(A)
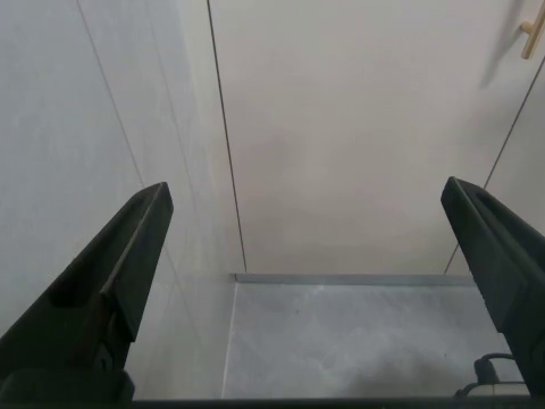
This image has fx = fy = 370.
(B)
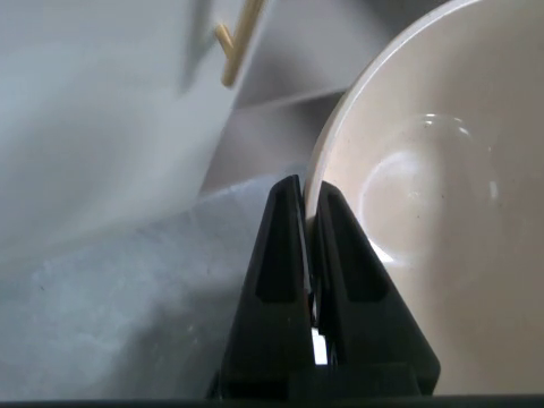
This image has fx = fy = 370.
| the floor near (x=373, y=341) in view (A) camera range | 0.762 m |
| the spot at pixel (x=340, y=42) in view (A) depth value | 0.436 m |
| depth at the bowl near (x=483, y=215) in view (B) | 0.161 m |
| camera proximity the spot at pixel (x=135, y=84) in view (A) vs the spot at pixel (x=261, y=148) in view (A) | the spot at pixel (x=135, y=84) in view (A) |
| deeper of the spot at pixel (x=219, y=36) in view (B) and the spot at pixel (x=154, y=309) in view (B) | the spot at pixel (x=154, y=309) in view (B) |
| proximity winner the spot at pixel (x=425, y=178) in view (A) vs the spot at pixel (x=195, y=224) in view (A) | the spot at pixel (x=195, y=224) in view (A) |
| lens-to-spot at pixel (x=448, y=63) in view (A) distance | 0.452 m |
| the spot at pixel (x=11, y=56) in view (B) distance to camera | 0.205 m |
